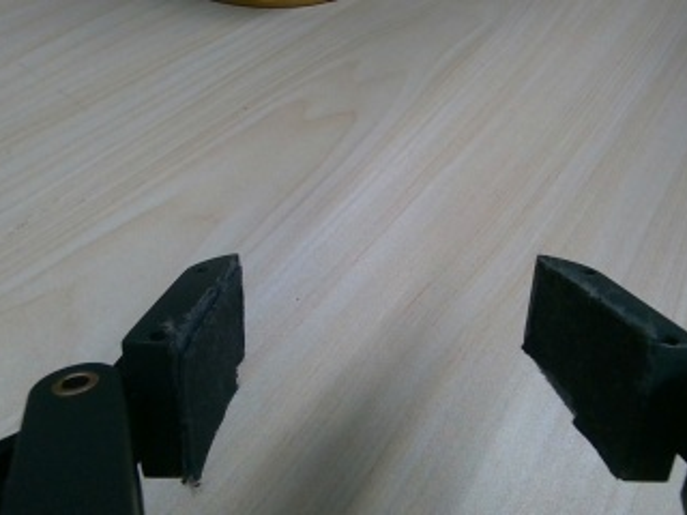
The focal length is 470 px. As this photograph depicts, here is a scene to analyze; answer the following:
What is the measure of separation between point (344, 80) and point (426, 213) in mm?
84

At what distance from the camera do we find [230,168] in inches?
7.42

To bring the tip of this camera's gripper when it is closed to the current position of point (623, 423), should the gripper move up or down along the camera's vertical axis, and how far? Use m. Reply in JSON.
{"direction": "down", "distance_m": 0.018}

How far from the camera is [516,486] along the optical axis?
13.6 centimetres

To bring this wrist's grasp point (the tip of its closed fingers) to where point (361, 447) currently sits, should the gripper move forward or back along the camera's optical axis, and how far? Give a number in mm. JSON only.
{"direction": "forward", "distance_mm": 24}

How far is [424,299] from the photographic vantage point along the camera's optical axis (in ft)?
0.544

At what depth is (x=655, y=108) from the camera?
0.238 meters

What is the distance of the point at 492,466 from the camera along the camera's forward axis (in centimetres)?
13.8

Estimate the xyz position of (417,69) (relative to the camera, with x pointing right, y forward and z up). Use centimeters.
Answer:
(3.7, 23.4, 9.5)

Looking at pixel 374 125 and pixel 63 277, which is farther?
pixel 374 125

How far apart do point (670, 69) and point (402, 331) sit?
232mm

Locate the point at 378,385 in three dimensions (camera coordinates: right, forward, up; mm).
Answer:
(11, 148, -41)

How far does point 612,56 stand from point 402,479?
0.837 ft

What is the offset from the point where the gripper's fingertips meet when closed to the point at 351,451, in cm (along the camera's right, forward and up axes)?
(-0.8, 2.3, -5.0)

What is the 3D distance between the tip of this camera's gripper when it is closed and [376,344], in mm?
47

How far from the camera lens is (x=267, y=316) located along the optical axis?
0.157 metres

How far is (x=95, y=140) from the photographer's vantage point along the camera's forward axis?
0.189 metres

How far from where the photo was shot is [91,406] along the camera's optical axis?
63 millimetres

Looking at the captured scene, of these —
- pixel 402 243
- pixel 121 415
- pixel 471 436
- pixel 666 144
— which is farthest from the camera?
pixel 666 144

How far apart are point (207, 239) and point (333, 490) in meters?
0.095

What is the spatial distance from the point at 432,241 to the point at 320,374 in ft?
0.223

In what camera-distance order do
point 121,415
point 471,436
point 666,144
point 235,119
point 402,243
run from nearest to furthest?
point 121,415
point 471,436
point 402,243
point 235,119
point 666,144

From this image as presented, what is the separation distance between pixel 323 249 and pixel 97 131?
108 mm

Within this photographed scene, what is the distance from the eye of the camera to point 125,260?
16.2cm

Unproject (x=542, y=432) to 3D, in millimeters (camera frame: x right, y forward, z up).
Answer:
(62, 145, -55)

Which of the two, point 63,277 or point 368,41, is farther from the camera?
point 368,41

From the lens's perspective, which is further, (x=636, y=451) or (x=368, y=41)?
(x=368, y=41)
